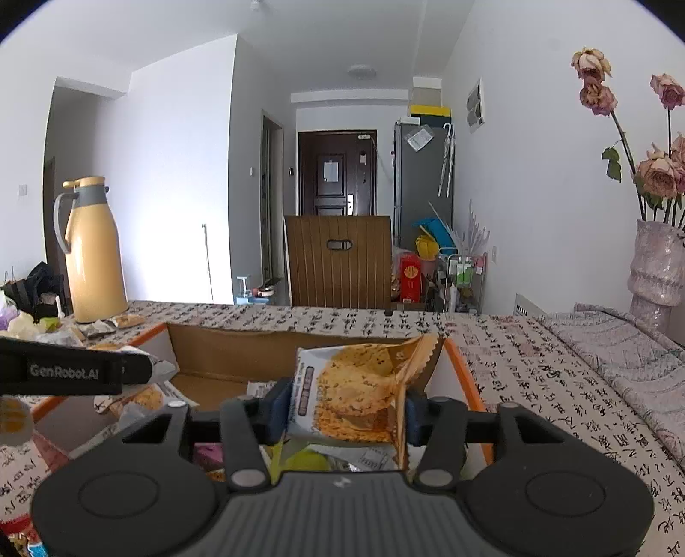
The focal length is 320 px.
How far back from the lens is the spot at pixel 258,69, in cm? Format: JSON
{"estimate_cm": 262.4}
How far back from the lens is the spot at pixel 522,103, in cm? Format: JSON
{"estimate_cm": 109.2}
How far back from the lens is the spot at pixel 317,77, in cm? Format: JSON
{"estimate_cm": 327.1}
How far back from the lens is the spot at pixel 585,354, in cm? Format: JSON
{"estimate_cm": 38.5}
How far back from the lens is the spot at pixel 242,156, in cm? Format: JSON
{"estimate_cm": 269.7}
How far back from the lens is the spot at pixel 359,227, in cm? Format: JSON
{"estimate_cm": 114.6}
